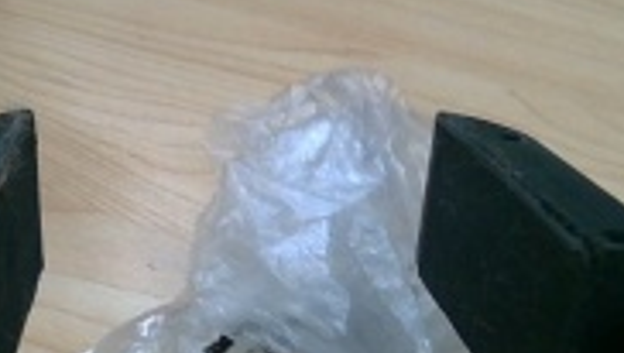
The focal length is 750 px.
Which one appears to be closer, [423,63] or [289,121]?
[289,121]

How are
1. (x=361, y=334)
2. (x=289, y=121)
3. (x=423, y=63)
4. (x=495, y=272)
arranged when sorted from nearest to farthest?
(x=495, y=272)
(x=361, y=334)
(x=289, y=121)
(x=423, y=63)

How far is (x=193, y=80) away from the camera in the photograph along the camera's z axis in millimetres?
250

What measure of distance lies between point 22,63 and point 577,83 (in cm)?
18.7

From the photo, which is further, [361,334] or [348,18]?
[348,18]

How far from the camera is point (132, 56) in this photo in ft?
0.837

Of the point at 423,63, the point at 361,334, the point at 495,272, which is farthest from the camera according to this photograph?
the point at 423,63

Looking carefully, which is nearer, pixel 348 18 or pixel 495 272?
pixel 495 272

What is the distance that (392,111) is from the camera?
0.176 metres

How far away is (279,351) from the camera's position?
0.464 feet

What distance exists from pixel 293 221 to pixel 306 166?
0.014 m

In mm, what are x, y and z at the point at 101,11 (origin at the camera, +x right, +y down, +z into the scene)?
(-79, -62, 268)

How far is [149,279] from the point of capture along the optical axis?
0.668ft

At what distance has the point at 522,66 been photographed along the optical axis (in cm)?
26.4

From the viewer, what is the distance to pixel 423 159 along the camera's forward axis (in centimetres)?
17.2

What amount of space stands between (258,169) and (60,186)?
0.090m

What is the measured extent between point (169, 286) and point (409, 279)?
78 millimetres

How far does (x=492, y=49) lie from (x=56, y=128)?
0.150 m

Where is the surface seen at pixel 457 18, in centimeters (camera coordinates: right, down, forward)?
(5.0, -5.6, 27.6)

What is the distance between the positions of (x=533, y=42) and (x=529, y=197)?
0.198m

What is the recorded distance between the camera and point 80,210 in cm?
21.5

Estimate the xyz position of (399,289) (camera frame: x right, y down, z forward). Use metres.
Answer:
(0.016, 0.021, 0.149)

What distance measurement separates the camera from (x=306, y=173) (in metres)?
0.158
